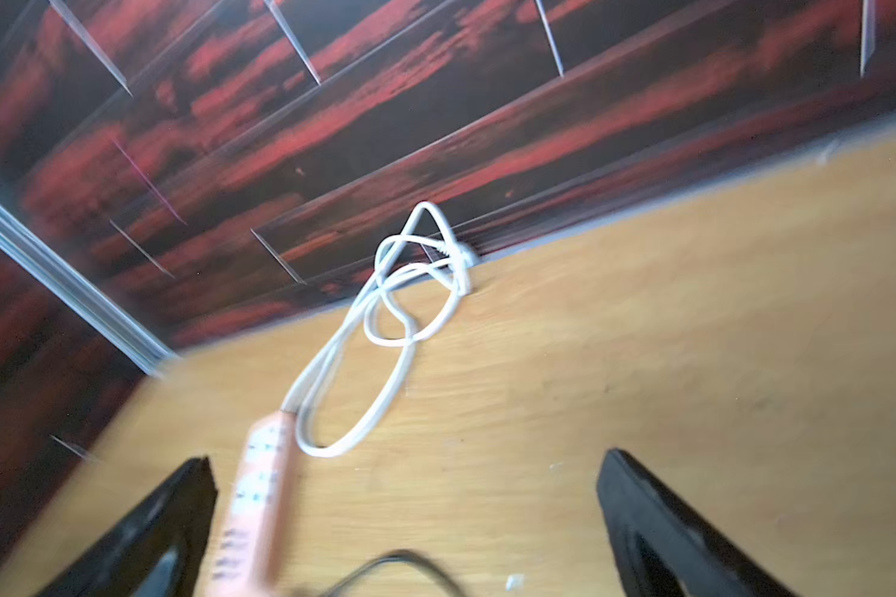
**Distance between end-effector fingertips and the pink power strip @ (239, 586), in mm?**
Around 341 mm

